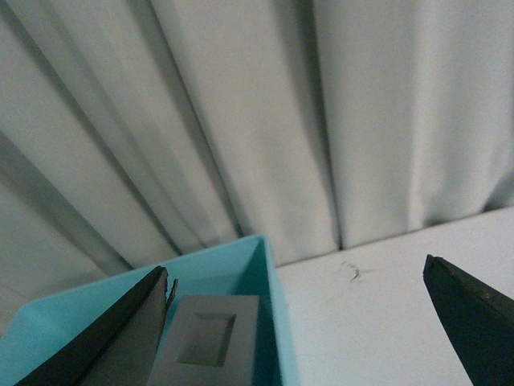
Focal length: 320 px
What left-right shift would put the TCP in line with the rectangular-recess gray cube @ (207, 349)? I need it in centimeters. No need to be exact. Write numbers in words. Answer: Left: five centimetres
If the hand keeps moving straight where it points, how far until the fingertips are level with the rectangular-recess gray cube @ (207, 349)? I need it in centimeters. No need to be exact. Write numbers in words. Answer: Eleven centimetres
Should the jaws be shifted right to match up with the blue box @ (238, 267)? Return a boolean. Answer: False
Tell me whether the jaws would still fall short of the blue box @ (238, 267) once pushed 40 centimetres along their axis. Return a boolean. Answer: False
